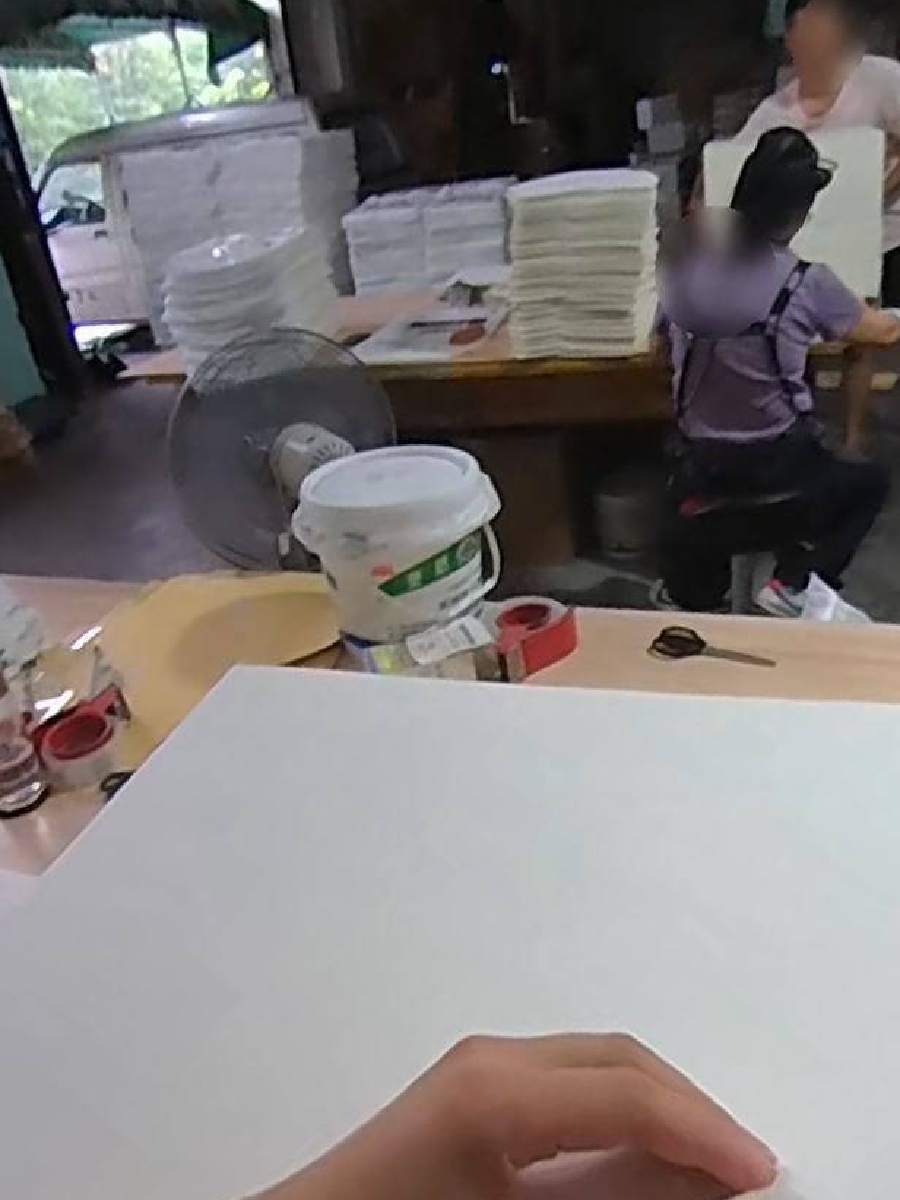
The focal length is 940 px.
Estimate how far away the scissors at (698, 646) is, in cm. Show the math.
Edges: (647, 651), (774, 660)
Physical size across the line of sight ≈ 17.6 cm
Apparent size = √((774 − 647)² + (660 − 651)²) = 127 px
Distance = focal length × physical size / apparent size = 940 × 17.6 / 127 = 130.3 cm
